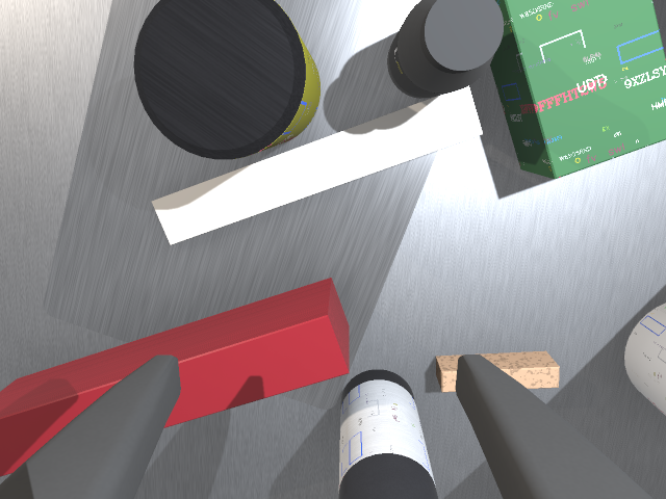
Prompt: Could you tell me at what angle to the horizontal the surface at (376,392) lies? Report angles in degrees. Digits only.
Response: 90

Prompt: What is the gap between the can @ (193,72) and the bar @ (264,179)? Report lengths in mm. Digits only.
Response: 5

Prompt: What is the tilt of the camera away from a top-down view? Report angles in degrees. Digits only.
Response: 14

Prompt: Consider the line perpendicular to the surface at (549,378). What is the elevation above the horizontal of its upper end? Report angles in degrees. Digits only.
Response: 90

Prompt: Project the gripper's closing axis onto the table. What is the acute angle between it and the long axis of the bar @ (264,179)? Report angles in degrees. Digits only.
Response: 20

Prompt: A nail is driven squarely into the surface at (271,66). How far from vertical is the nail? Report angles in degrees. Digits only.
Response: 0

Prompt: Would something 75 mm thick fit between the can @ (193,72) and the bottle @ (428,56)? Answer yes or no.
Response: no

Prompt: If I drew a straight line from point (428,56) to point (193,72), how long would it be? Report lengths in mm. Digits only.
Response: 93

